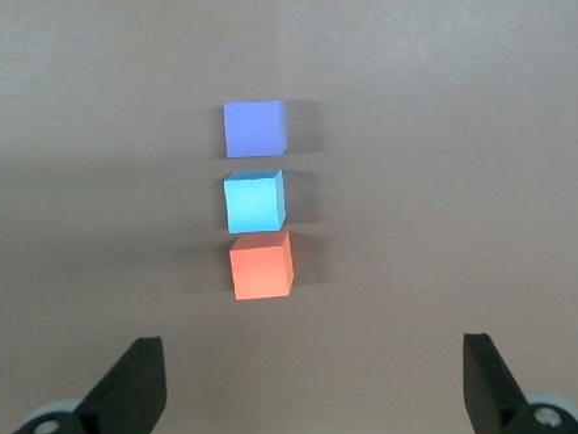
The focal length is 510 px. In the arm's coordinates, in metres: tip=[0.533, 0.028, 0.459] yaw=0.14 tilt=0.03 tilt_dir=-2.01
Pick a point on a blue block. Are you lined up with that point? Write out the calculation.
Blue block: at (256, 203)
Where the gripper would land: (342, 153)
Gap right in the picture ≈ -0.097 m
Gap up in the picture ≈ -0.048 m
Picture right, in the arm's axes = (cos(yaw), sin(yaw)) = (cos(0.14), sin(0.14)) = (0.990, 0.140)
Picture up, in the arm's axes = (-sin(yaw), cos(yaw)) = (-0.140, 0.990)
Move = gap right * picture right + gap up * picture up = -0.097 * (0.990, 0.140) + (-0.048) * (-0.140, 0.990) = (-0.089, -0.061) m
New position = tip + move = (0.533, 0.028) + (-0.089, -0.061) = (0.444, -0.033) m
Distance to move = sqrt((-0.089)^2 + (-0.061)^2) = 0.108 m
Lined up (within 0.02 m)? 0.108 >= 0.02, so no
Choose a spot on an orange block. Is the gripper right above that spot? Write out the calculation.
Orange block: at (261, 256)
Where the gripper would land: (342, 153)
Gap right in the picture ≈ -0.093 m
Gap up in the picture ≈ -0.111 m
Picture right, in the arm's axes = (cos(yaw), sin(yaw)) = (cos(0.14), sin(0.14)) = (0.990, 0.140)
Picture up, in the arm's axes = (-sin(yaw), cos(yaw)) = (-0.140, 0.990)
Move = gap right * picture right + gap up * picture up = -0.093 * (0.990, 0.140) + (-0.111) * (-0.140, 0.990) = (-0.077, -0.123) m
New position = tip + move = (0.533, 0.028) + (-0.077, -0.123) = (0.456, -0.095) m
Distance to move = sqrt((-0.077)^2 + (-0.123)^2) = 0.145 m
Lined up (within 0.02 m)? 0.145 >= 0.02, so no
